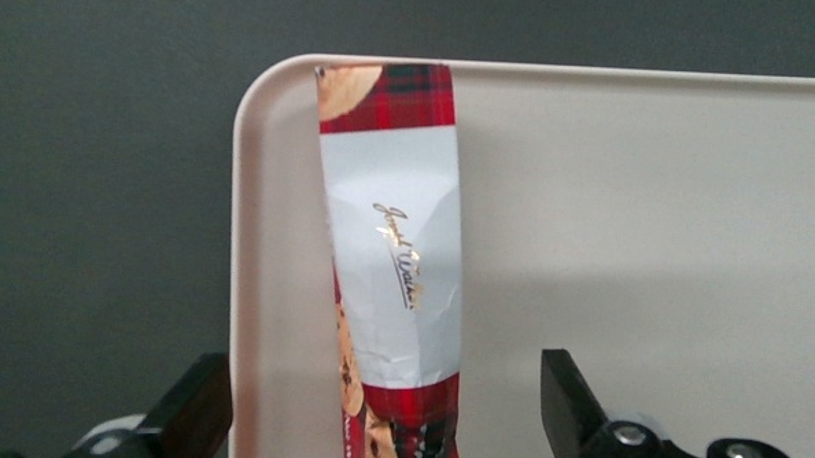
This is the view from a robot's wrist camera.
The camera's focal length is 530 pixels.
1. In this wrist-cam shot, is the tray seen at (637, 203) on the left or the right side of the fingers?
right
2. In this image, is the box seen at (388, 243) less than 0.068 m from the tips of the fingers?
Yes
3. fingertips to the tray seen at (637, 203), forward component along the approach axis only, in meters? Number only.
0.080
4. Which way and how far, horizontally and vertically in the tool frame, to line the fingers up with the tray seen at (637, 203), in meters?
right by 0.110, then up by 0.030
